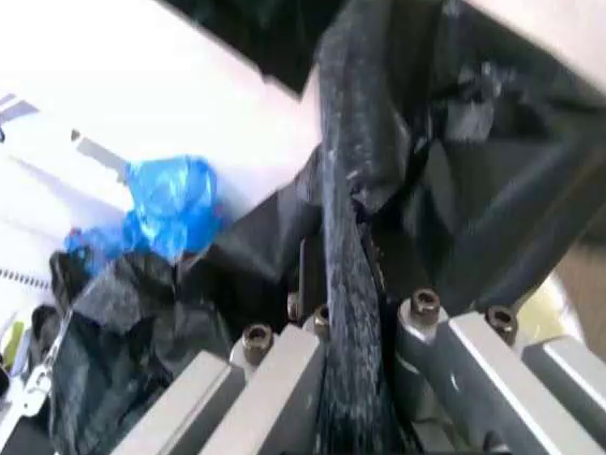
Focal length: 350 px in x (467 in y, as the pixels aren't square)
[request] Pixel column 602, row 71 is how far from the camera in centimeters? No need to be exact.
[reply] 51
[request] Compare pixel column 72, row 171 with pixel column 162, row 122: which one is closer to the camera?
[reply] pixel column 162, row 122
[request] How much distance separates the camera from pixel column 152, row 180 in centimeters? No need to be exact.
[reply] 74
